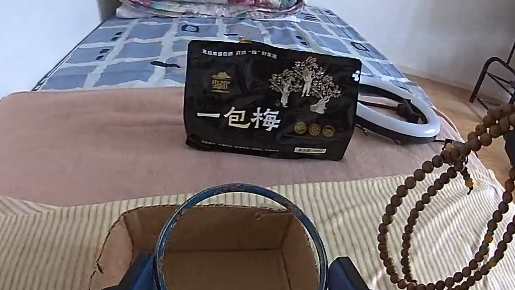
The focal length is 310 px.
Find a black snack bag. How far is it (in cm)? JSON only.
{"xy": [252, 98], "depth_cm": 40.4}
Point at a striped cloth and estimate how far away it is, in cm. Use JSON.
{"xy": [12, 263], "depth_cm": 26.2}
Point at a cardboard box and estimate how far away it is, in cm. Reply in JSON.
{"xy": [235, 266], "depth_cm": 29.9}
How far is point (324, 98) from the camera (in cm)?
40.3
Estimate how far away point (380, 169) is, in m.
0.449
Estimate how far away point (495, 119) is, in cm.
11.3
